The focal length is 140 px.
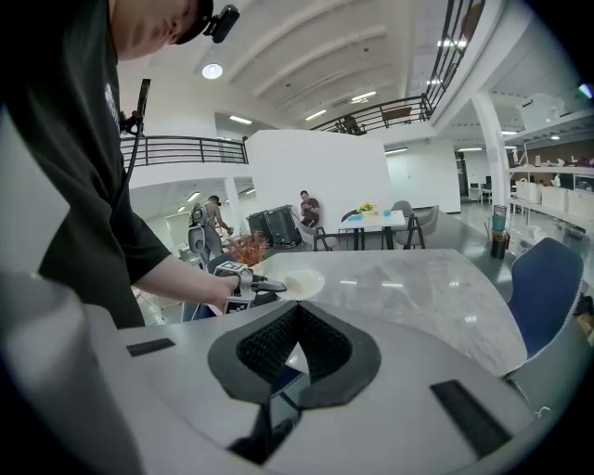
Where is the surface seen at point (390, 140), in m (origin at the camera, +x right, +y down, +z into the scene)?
(2.687, -2.712, 3.272)

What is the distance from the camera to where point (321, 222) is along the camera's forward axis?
11.826ft

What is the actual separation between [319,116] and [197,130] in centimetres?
624.7

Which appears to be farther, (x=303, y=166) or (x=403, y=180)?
(x=403, y=180)

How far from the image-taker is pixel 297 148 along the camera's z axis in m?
3.402

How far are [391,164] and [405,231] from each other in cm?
401.3

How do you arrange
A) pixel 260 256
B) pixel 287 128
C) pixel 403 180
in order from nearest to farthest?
pixel 260 256, pixel 403 180, pixel 287 128

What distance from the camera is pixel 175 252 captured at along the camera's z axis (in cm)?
520.9

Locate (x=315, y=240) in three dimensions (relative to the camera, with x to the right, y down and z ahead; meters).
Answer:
(0.208, 0.113, 1.829)

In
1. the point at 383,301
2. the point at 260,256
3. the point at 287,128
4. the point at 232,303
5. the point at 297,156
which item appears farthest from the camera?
the point at 287,128

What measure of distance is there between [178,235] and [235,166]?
212.92 inches

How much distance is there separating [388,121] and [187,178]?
19.834 ft

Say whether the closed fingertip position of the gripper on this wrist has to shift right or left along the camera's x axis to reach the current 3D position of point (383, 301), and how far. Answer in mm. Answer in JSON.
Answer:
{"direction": "right", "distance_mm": 273}

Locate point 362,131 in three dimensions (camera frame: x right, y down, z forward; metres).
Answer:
(2.063, -3.305, 3.773)

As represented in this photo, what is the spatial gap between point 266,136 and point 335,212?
3141 millimetres

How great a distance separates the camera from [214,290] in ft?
0.835

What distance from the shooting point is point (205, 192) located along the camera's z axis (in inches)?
186.53

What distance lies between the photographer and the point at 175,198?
3988 millimetres

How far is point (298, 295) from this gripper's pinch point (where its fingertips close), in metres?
0.279

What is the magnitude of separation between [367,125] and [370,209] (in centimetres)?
402.4

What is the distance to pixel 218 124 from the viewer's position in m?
4.230

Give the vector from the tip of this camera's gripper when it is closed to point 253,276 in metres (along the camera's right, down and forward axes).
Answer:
(-0.114, 0.063, 0.246)

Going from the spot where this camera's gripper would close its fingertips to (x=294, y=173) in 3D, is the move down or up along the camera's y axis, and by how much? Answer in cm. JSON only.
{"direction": "up", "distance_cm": 166.6}

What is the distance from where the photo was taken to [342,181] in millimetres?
3061

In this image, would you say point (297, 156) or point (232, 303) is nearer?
point (232, 303)

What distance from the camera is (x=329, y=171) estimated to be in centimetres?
316.4

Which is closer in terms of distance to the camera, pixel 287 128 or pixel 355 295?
pixel 355 295
